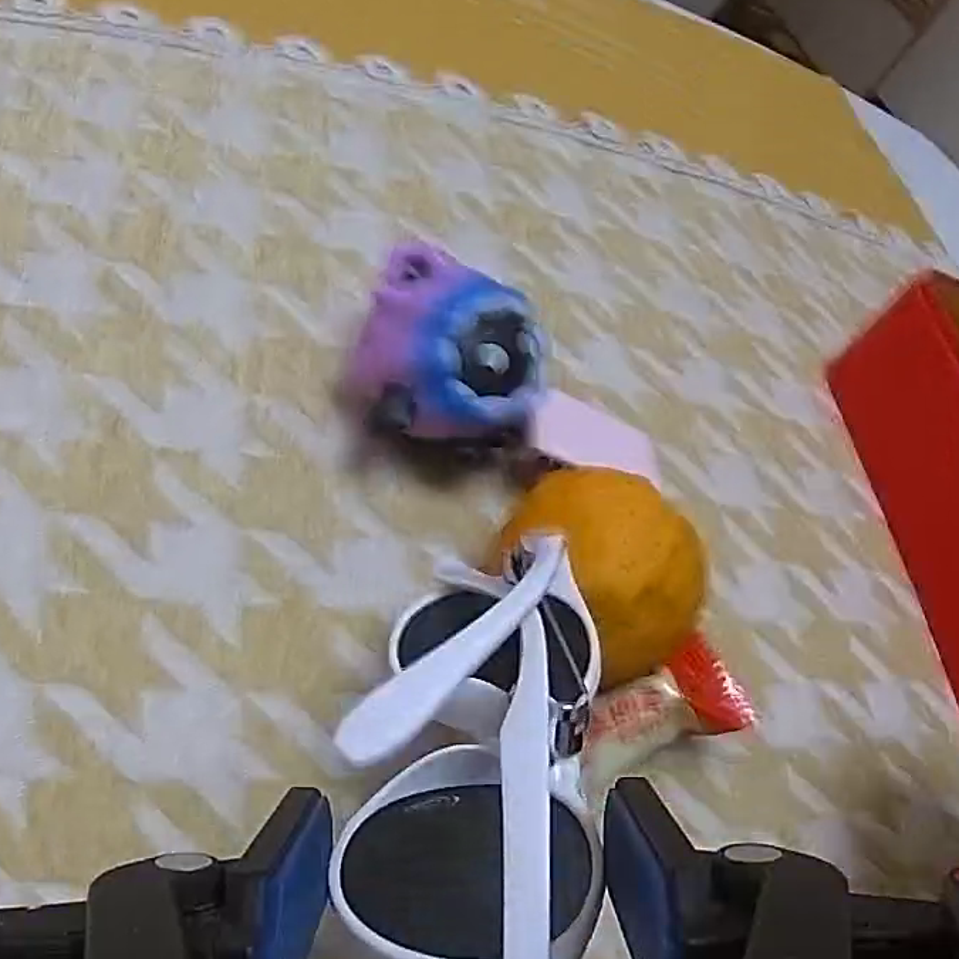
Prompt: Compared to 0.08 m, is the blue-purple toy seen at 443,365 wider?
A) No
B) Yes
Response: A

